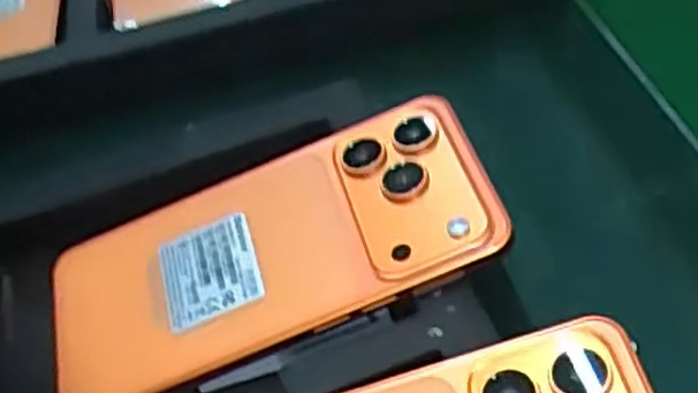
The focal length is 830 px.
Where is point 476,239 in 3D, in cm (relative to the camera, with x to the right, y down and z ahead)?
(4.2, 1.4, 27.3)

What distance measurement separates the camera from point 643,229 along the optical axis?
0.33m

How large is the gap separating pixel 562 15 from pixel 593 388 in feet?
0.72

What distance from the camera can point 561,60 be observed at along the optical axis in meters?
0.38

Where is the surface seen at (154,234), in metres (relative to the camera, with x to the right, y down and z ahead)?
(-0.074, 0.014, 0.318)

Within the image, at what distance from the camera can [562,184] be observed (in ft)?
1.13

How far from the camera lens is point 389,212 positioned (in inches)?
11.42

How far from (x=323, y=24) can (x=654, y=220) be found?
0.18m

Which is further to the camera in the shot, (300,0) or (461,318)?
(300,0)

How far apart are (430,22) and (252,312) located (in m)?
0.18

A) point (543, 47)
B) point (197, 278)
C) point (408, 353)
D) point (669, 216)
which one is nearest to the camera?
point (408, 353)

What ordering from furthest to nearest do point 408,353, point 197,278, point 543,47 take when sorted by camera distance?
point 543,47 → point 197,278 → point 408,353

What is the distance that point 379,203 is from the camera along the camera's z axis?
294 mm

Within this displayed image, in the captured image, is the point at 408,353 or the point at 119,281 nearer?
the point at 408,353

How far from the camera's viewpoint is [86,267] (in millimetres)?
316

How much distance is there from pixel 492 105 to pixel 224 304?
15.9cm

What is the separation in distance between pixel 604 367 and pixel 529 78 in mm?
179

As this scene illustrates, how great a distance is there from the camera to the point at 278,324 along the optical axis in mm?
275

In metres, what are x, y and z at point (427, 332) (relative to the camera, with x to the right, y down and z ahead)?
(0.025, 0.044, 0.269)

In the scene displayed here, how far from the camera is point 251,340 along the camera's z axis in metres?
0.28

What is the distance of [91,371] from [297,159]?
0.346 ft

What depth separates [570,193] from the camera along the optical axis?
1.122ft

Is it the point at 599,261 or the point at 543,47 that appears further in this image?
the point at 543,47
